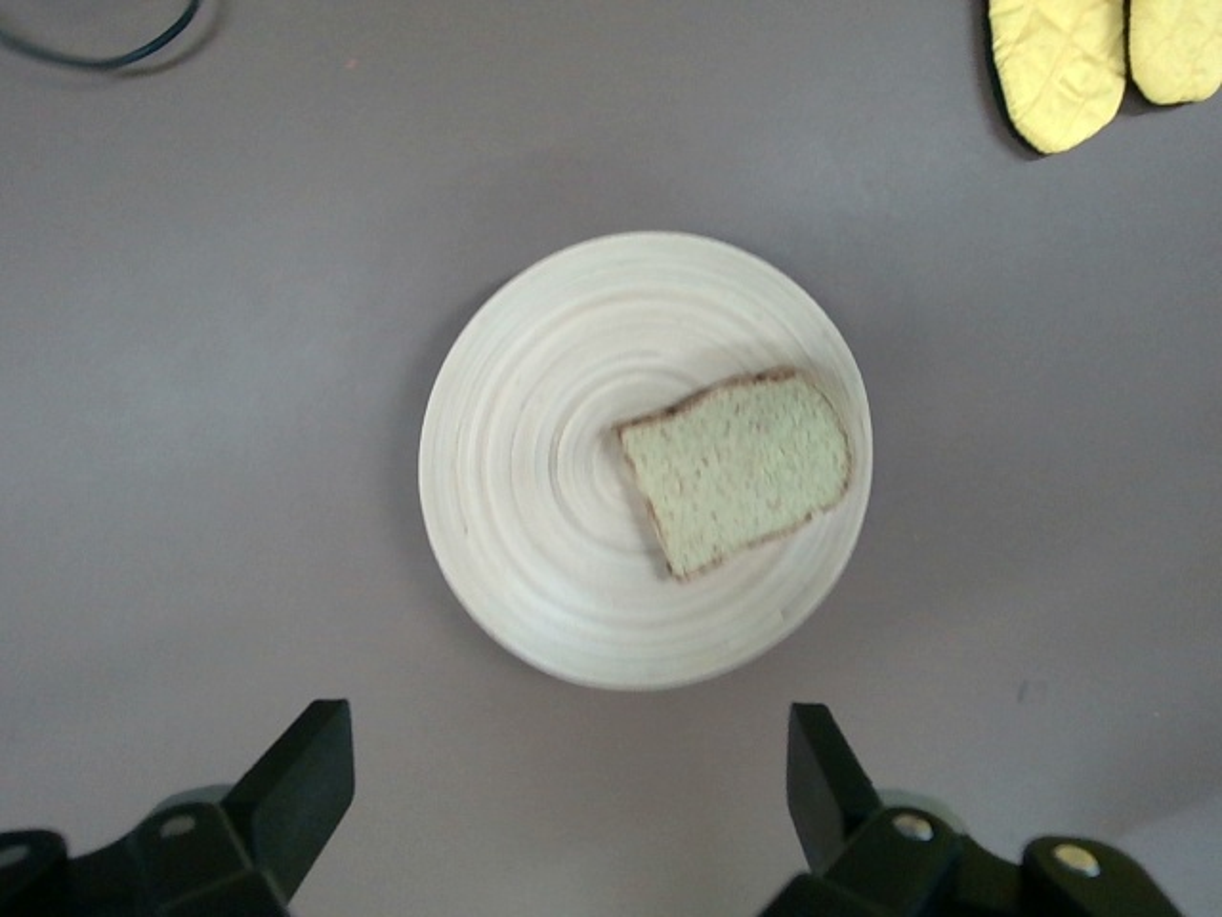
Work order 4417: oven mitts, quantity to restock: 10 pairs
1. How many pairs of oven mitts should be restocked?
10 pairs
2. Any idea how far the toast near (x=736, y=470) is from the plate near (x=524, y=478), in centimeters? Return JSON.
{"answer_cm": 14.2}
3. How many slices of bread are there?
There is one slice of bread.
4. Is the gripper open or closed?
It is open.
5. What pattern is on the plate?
The plate has a pattern of concentric rings.
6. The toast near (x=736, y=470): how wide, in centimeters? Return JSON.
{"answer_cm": 14.1}
